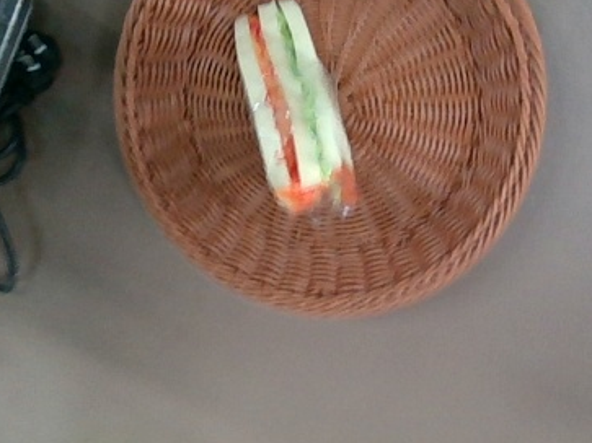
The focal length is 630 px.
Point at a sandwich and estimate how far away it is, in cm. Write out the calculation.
Location: (294, 109)
Endpoints: (253, 122), (335, 100)
Span in pixels = sqrt((335 - 253)**2 + (122 - 100)**2) = 85 px
Real span ~ 5.2 cm
Distance = focal length * real span / span in pixels = 630 * 5.2 / 85 = 38.5 cm
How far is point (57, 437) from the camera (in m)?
0.617
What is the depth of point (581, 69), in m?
0.443
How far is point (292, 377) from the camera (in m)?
0.557
